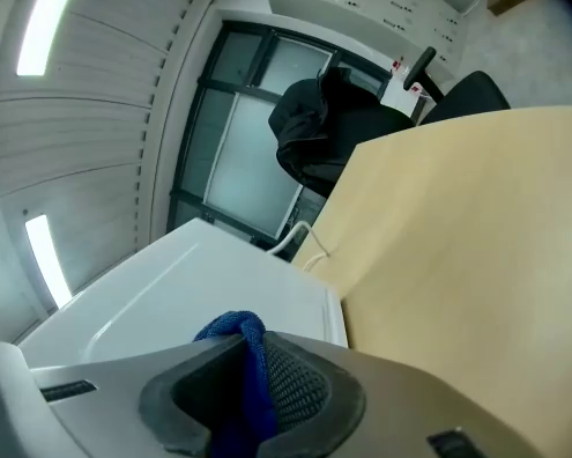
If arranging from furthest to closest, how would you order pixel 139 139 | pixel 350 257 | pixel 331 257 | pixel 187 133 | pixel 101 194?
1. pixel 187 133
2. pixel 139 139
3. pixel 101 194
4. pixel 331 257
5. pixel 350 257

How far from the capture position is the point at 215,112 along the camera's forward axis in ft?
6.905

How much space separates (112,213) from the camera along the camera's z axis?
5.510 feet

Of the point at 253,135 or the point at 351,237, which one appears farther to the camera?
the point at 253,135

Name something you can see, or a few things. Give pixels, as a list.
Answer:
- cloth [237, 418]

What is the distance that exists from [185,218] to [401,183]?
3.064 m

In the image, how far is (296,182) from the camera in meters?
2.317

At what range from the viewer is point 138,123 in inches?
60.85

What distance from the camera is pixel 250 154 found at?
7.348ft

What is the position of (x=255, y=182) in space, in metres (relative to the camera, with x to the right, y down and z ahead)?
(-0.402, -0.651, 2.366)

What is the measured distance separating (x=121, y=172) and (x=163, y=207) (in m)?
0.896

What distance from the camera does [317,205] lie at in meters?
2.449

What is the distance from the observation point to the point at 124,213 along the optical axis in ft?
6.240

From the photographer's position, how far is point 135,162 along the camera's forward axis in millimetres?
1790

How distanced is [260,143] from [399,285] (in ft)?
7.778

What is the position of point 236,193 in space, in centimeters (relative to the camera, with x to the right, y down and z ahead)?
(-70.5, -51.9, 244.3)

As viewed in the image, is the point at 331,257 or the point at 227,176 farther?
the point at 227,176

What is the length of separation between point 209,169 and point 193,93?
3.695 ft
